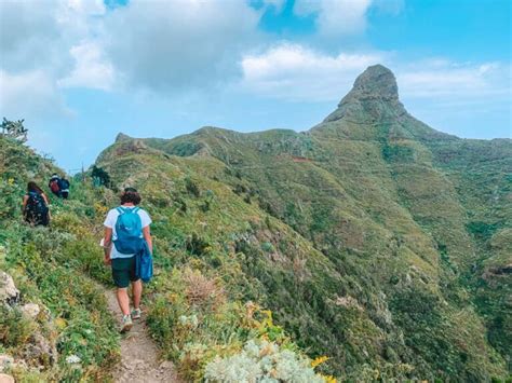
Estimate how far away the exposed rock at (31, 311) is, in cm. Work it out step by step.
Edges: (20, 310), (40, 310)
Real span ≈ 23.8 cm
Span in pixels = 40 − 20 = 20 px
Focal length ≈ 440 px
Distance from the camera = focal length × real span ÷ span in pixels = 440 × 23.8 ÷ 20 = 523.6 cm
